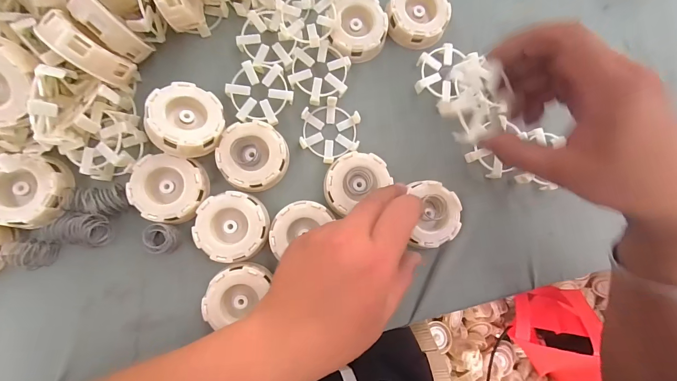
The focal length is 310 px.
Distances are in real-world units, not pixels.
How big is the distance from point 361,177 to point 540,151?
0.141 m

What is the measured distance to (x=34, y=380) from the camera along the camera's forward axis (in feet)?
0.843

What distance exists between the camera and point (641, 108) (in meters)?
0.168

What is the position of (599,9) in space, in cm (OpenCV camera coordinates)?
(28.3, -19.6, 33.6)

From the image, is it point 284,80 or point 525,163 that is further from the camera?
point 284,80

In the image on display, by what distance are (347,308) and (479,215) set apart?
0.189m

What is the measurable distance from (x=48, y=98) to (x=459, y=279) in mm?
381

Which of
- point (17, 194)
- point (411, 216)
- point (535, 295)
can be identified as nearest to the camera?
point (411, 216)

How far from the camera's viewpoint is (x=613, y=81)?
0.170m

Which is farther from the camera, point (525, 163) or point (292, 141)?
point (292, 141)

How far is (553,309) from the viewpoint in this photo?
0.636 metres

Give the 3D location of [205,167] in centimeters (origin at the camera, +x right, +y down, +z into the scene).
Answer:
(-12.4, -2.1, 28.9)

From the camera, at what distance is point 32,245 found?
25.4cm

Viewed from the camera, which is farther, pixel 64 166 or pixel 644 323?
pixel 64 166

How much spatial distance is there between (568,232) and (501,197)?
0.076 meters

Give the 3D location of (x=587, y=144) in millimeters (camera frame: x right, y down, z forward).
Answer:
(149, -28, 186)

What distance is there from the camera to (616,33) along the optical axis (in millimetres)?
336

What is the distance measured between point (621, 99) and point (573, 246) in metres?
0.194

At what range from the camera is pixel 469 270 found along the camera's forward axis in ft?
1.002

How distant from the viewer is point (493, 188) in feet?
1.023

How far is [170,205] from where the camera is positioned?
265mm

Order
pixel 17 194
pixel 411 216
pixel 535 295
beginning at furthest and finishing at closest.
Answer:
pixel 535 295 → pixel 17 194 → pixel 411 216
